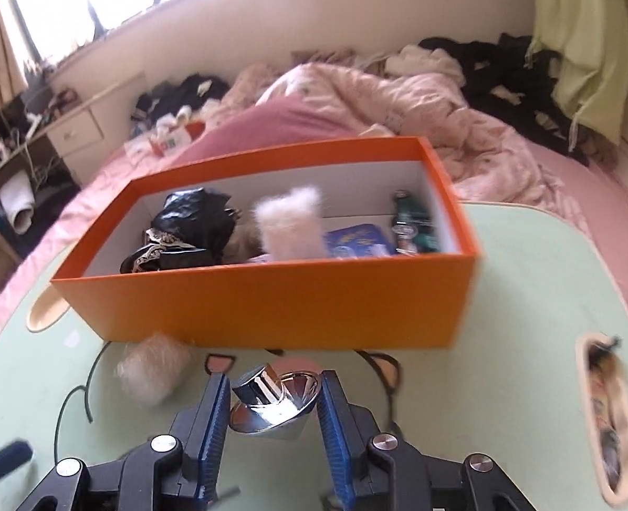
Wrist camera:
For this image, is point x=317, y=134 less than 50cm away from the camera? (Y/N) Y
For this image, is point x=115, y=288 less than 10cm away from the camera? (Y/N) N
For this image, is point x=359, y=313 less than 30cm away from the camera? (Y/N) Y
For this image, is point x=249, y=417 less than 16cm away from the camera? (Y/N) Y
